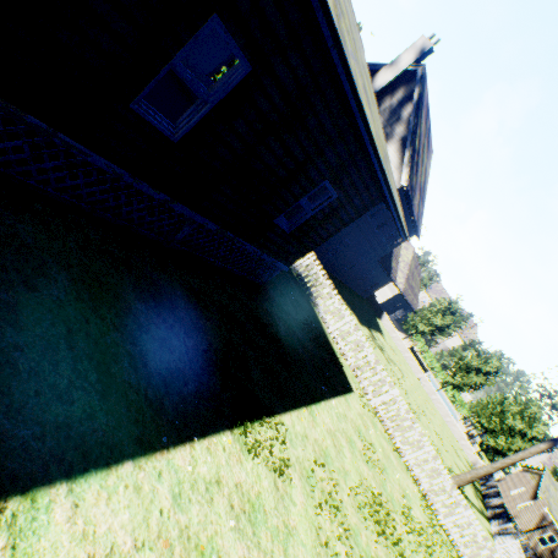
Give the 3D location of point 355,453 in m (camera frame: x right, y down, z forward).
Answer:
(2.22, 5.16, 11.25)

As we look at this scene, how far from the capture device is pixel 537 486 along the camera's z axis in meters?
44.1

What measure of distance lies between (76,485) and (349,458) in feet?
28.2

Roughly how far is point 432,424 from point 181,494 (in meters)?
30.3

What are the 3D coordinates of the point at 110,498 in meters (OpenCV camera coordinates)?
(-1.78, 2.33, 3.76)

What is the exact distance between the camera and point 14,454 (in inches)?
127

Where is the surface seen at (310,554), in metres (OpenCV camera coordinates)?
(0.53, 4.69, 6.22)

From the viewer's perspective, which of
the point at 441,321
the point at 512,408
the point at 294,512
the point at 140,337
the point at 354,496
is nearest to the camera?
the point at 140,337

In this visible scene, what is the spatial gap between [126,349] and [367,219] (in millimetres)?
22571

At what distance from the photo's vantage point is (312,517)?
7.04 metres

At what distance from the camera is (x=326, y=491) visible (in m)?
8.16

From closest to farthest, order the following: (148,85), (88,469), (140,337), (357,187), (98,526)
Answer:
(98,526), (88,469), (148,85), (140,337), (357,187)

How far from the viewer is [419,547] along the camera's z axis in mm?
11094

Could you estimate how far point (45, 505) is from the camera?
10.4 ft

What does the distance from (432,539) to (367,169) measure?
11.8m

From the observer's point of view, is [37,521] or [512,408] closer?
[37,521]

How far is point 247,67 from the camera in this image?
608 centimetres

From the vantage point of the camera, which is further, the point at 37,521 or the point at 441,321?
the point at 441,321

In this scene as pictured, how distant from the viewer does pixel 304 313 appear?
16017 mm

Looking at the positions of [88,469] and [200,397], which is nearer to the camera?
[88,469]

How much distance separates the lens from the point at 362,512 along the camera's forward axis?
9.14m

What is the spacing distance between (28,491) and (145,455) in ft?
5.01

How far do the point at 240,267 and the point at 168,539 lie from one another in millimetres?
8183
